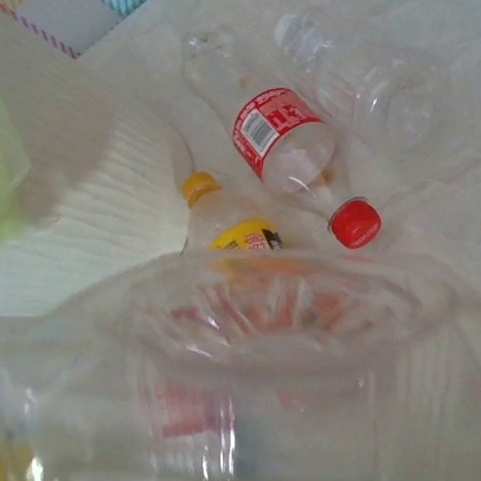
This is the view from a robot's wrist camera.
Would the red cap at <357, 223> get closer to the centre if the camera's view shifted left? no
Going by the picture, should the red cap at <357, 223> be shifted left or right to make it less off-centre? left
